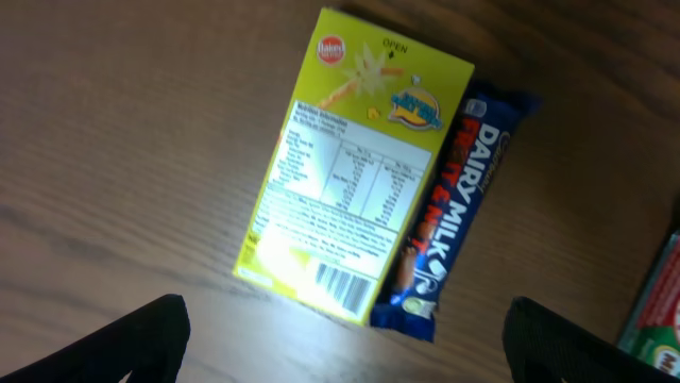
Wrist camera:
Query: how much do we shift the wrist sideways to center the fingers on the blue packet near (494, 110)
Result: right by 3.1in
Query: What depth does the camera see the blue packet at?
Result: about 6.9in
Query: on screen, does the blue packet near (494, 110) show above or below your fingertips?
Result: above
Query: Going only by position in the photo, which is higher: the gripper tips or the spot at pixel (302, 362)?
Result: the gripper tips
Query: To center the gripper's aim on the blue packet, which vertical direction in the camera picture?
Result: up
